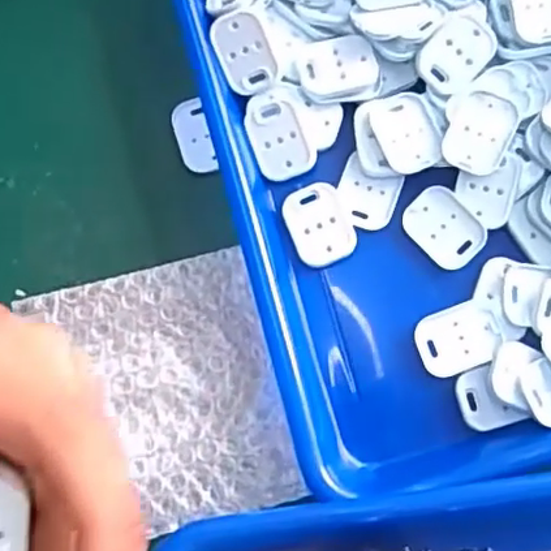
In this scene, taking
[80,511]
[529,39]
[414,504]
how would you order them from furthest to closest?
1. [529,39]
2. [414,504]
3. [80,511]

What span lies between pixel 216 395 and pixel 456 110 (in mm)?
183

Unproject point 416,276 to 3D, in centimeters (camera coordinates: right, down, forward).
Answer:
(7.0, 0.1, 36.5)

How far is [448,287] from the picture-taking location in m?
0.360

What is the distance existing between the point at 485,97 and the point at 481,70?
0.017 m

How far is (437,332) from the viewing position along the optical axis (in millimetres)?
354

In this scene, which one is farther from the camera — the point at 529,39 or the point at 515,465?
the point at 529,39

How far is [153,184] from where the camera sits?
1.297 ft

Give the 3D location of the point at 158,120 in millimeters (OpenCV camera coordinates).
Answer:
(-61, -81, 397)

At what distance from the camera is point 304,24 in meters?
0.374

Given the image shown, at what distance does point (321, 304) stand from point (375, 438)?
0.070 metres

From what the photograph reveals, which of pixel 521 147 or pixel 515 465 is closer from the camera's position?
pixel 515 465

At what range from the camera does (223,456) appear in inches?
14.11

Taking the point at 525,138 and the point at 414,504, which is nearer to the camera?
the point at 414,504

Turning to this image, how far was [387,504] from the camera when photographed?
323mm

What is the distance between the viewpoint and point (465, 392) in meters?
0.348

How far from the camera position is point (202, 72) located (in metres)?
0.382

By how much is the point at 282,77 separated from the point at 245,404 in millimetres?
162

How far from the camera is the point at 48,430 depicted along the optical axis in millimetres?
184

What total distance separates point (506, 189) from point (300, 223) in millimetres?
103

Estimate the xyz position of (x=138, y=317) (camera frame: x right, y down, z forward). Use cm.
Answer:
(-6.6, 2.0, 37.7)

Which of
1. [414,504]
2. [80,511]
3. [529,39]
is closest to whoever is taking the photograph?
[80,511]

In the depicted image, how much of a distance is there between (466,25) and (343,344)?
0.169m
